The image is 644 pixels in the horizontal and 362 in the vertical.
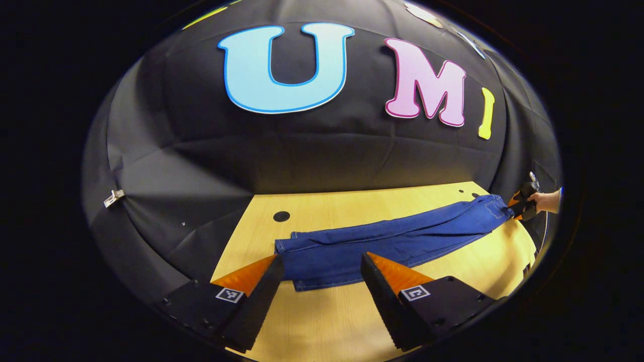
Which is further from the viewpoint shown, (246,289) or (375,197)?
(375,197)

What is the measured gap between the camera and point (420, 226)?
40.8cm

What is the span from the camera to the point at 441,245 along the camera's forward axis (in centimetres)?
33.3

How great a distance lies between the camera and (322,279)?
0.944 ft

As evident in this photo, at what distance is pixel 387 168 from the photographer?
0.523 m

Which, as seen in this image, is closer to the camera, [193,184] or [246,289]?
[246,289]

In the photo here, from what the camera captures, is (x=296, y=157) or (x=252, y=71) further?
(x=296, y=157)

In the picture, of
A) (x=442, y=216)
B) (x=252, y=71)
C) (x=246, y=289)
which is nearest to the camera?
(x=246, y=289)

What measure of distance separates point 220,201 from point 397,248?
2.052 ft

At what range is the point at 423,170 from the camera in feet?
1.766

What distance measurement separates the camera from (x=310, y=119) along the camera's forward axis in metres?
0.381

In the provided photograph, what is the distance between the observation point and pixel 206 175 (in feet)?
1.530

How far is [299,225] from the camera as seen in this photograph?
45.7 cm

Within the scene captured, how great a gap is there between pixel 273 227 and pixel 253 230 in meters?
0.063

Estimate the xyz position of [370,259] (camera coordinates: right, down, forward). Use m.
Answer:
(0.046, 0.081, 0.132)

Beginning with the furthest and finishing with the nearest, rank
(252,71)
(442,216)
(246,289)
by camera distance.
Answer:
1. (442,216)
2. (252,71)
3. (246,289)

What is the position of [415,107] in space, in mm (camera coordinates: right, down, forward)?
(262, -243, 347)

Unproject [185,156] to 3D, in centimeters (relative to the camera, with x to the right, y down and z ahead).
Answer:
(-47.1, -10.7, 40.2)

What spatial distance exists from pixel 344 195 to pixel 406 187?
274 millimetres

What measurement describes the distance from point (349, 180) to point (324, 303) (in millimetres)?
434

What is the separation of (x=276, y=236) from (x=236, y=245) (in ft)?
0.399

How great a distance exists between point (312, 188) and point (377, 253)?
13.13 inches

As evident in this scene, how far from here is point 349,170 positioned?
519 mm
